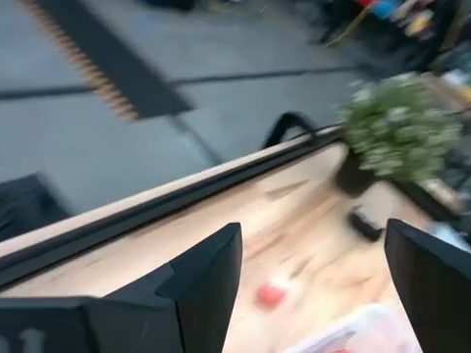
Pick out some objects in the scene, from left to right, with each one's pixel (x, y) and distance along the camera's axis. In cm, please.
- red ball: [270, 295]; 34.1 cm
- small black object: [353, 180]; 54.7 cm
- small black object: [357, 221]; 50.5 cm
- green potted plant: [394, 128]; 44.4 cm

